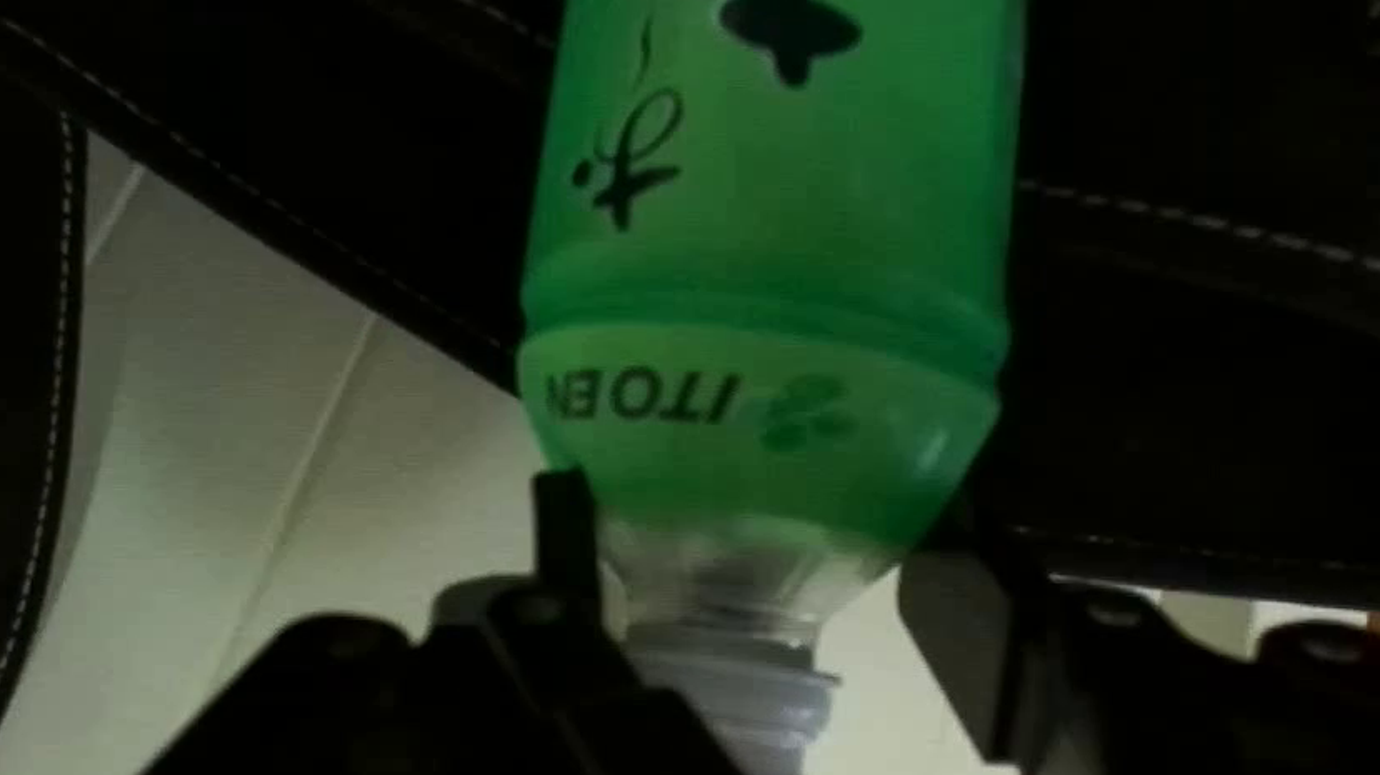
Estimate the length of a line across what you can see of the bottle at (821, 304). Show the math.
Physical size ≈ 5.9 cm
Edge pixels: (523, 286), (1004, 316)
Size in the image = √((1004 − 523)² + (316 − 286)²) = 482 px
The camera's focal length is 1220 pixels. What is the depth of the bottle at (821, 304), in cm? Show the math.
Depth = focal length × physical size ÷ size in the image = 1220 × 5.9 ÷ 482 = 14.9 cm
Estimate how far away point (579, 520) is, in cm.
14.7
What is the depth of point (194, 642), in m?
0.340
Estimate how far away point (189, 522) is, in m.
0.343
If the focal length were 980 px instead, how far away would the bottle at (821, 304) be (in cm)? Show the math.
Depth = focal length × physical size ÷ size in the image = 980 × 5.9 ÷ 482 = 12.0 cm
